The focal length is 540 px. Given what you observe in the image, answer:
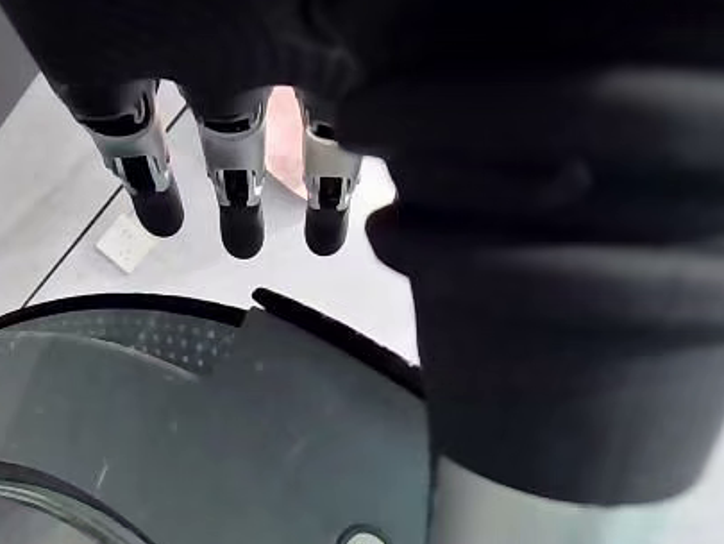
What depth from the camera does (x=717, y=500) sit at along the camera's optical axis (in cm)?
76.9

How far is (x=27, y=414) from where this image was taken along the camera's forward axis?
0.344ft

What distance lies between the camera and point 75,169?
0.96 metres

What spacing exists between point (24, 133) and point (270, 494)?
105.3cm

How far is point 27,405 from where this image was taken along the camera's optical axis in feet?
0.35

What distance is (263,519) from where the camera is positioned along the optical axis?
3.24 inches

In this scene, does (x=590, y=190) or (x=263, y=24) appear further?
(x=263, y=24)

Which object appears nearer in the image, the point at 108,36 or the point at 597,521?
the point at 597,521

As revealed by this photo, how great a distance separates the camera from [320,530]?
0.08 meters

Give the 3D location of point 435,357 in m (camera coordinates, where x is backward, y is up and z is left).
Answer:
(-0.058, -0.009, -0.008)

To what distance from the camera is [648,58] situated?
43 mm

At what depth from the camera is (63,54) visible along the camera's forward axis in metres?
0.08

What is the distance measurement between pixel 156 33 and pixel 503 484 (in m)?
0.07

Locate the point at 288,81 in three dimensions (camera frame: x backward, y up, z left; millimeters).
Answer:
(-81, 27, 11)

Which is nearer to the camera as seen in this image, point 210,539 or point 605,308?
point 605,308

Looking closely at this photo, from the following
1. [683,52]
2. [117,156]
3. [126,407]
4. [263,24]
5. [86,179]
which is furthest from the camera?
[86,179]

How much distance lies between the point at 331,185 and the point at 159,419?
110mm

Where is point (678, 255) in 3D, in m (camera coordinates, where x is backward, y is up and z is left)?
(-0.046, 0.001, -0.026)

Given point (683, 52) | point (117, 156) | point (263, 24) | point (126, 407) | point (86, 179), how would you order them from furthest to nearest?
point (86, 179), point (117, 156), point (126, 407), point (263, 24), point (683, 52)

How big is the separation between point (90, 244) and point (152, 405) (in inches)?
39.89

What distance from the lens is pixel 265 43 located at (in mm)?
71

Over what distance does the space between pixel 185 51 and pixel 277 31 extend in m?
0.01
